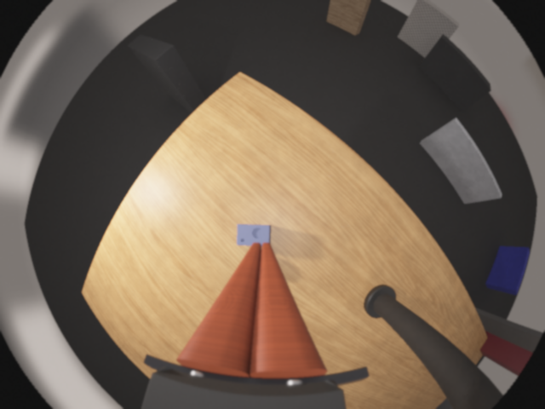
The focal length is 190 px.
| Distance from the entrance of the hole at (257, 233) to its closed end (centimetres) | 0.4 cm |
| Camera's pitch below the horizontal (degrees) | 83° |
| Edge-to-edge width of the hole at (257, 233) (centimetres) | 2.1 cm |
